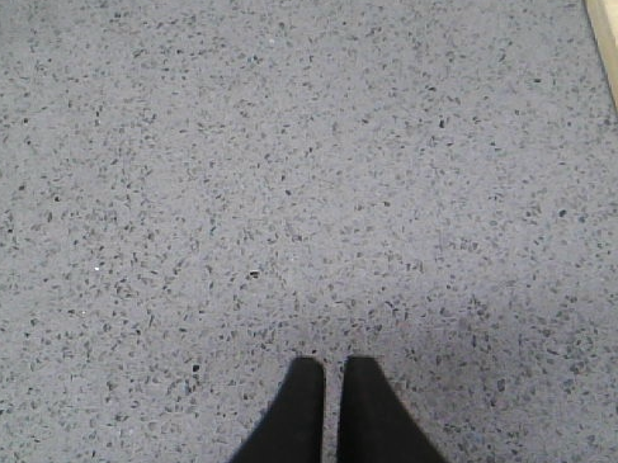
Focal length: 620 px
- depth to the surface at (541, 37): 0.278 m
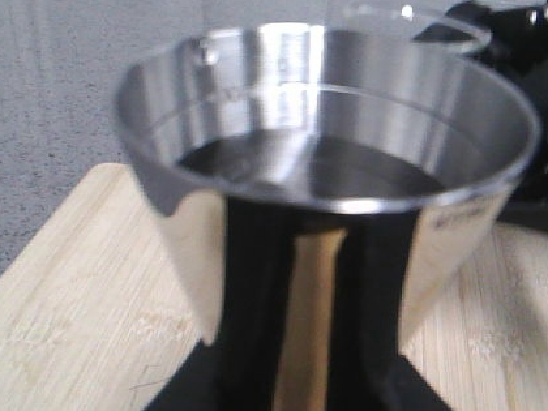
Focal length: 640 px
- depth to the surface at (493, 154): 0.079 m
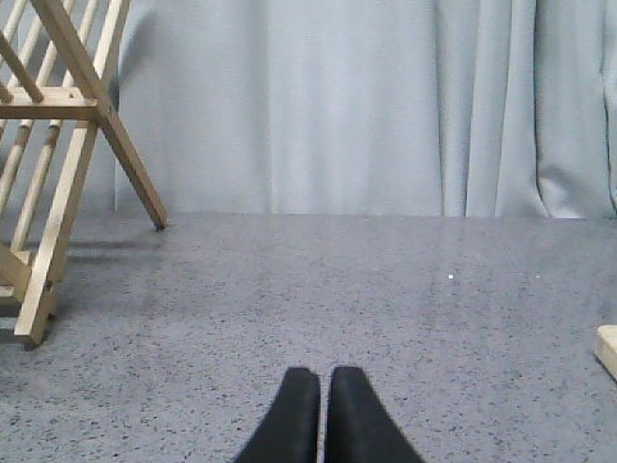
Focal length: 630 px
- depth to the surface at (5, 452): 0.299 m
